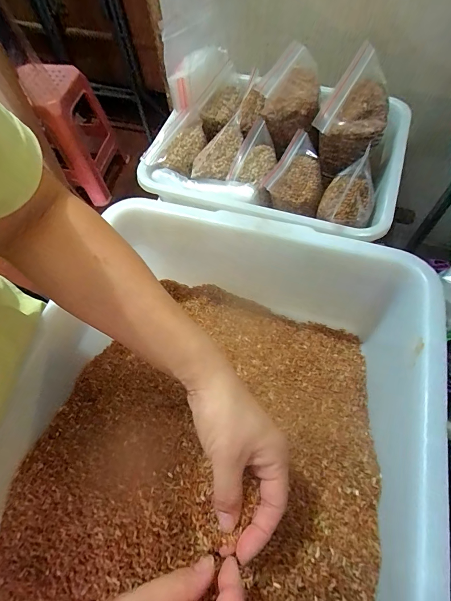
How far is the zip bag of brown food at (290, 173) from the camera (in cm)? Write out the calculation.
Edge pixels: (305, 131), (278, 210)
Real size ≈ 13.1 cm
Apparent size = √((305 − 278)² + (210 − 131)²) = 83 px
Focal length ≈ 330 px
Distance = focal length × real size / apparent size = 330 × 13.1 / 83 = 52.1 cm
